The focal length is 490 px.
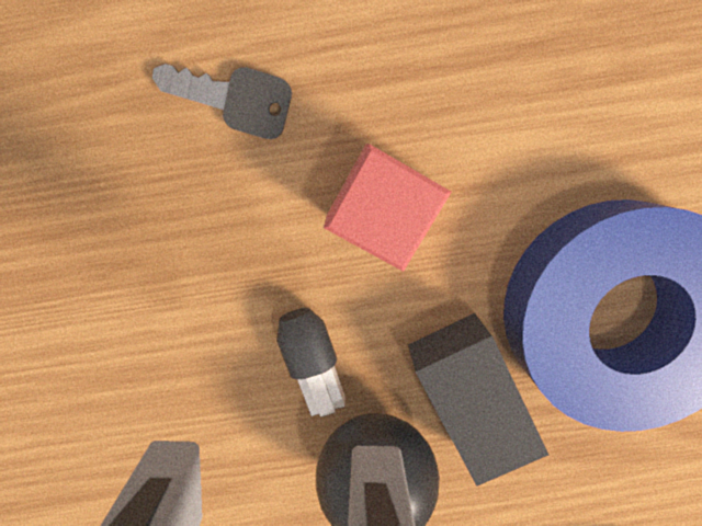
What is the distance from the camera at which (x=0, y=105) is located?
5.79 inches

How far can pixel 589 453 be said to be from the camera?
0.584 feet

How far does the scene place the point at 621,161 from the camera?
0.500ft

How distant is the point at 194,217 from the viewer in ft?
0.511

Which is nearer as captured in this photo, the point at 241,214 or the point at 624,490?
the point at 241,214

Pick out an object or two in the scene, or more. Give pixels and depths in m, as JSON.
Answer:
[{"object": "block", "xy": [385, 207], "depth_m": 0.130}, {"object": "plug", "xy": [310, 359], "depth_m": 0.153}, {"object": "key", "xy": [234, 96], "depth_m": 0.143}, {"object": "ball", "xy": [375, 434], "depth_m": 0.147}]

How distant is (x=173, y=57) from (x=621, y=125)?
0.450ft

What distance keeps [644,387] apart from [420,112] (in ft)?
0.360

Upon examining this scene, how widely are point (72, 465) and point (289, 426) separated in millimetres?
81

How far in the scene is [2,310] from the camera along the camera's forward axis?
0.163 metres

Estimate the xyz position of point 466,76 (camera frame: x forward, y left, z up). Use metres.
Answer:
(0.146, -0.035, 0.056)

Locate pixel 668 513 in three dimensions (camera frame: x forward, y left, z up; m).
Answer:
(0.185, -0.121, -0.095)

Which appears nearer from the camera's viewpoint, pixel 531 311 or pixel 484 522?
pixel 531 311

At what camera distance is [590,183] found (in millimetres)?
154

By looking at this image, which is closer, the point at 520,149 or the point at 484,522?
the point at 520,149

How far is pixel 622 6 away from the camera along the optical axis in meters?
0.141

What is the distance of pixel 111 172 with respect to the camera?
15.2 centimetres

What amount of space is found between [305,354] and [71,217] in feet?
0.285
